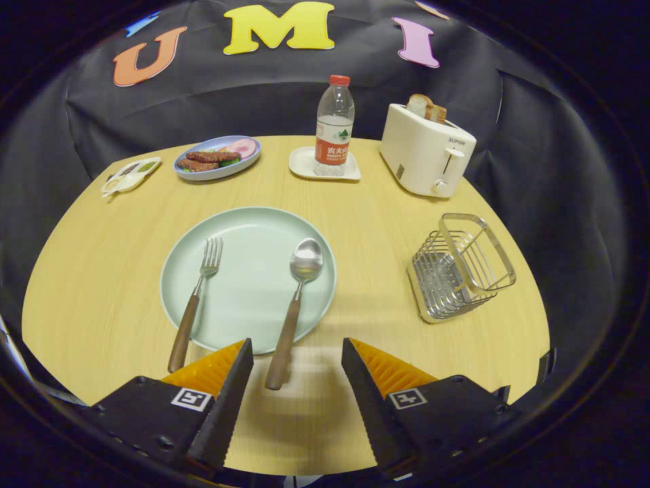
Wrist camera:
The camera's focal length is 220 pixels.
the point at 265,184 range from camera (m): 0.382
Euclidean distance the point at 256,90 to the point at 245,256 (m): 0.619
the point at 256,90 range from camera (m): 0.484
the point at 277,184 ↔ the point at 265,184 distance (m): 0.022
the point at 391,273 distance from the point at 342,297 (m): 0.076
